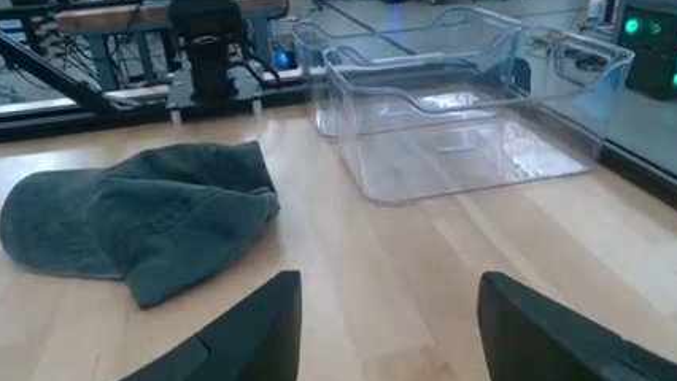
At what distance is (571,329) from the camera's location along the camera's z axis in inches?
3.06

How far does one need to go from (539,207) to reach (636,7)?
11.564 feet

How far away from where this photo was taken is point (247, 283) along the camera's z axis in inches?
14.60

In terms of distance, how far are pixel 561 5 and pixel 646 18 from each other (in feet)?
3.34

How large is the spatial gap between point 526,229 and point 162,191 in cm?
28.8

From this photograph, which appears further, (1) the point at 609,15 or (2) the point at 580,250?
(1) the point at 609,15

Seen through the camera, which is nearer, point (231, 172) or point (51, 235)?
point (51, 235)

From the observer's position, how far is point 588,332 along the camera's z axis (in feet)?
0.25

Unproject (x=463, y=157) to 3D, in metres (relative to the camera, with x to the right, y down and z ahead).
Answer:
(0.109, -0.028, 0.454)

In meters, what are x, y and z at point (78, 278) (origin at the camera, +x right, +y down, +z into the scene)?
(-0.196, 0.067, 0.388)

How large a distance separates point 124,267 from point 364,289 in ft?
0.59

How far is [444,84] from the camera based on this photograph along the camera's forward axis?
2.172 feet

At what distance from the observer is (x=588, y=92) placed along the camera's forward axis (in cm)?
45.7

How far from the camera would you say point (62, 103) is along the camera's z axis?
75.3cm

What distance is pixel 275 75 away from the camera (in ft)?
2.51

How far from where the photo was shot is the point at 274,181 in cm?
51.5
